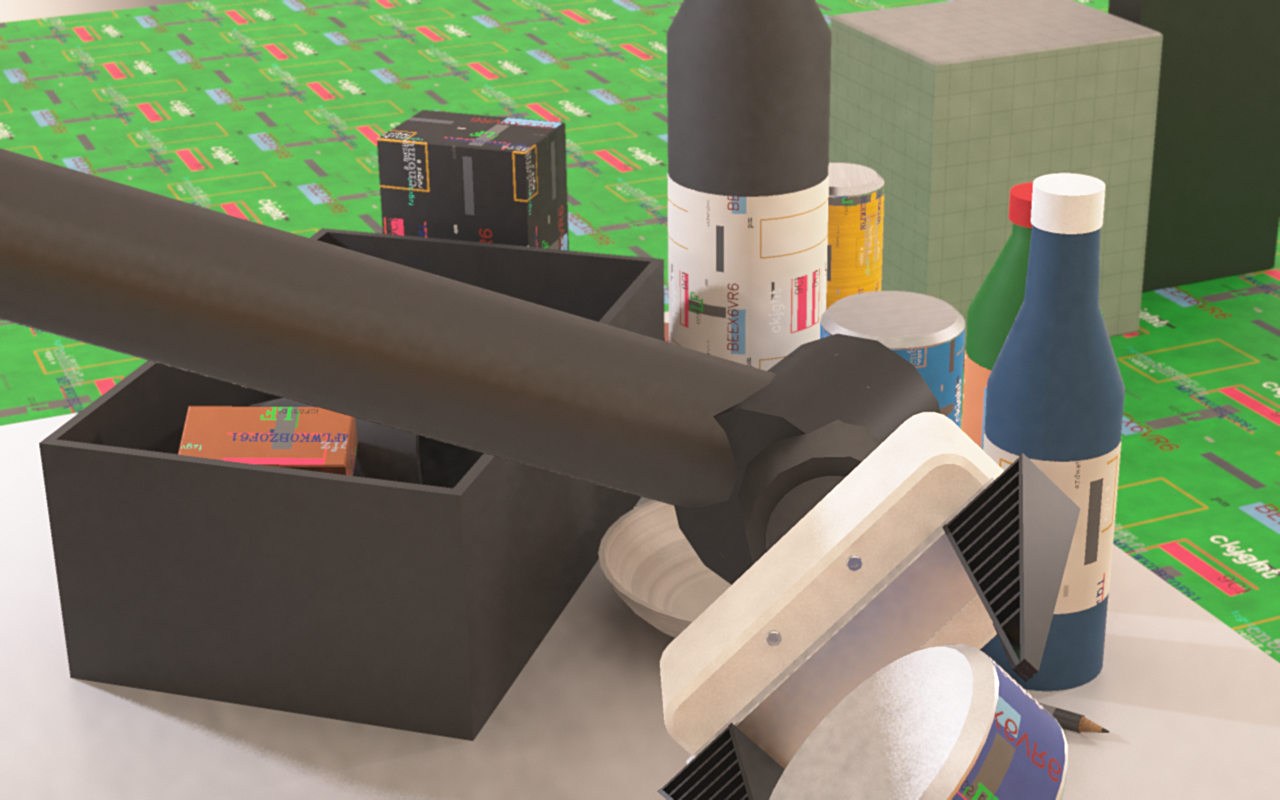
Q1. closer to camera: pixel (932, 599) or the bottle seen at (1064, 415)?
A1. pixel (932, 599)

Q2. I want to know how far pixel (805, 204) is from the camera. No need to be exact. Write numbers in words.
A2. forty-seven inches

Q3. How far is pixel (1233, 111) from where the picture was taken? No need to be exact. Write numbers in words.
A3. one hundred thirty-seven inches

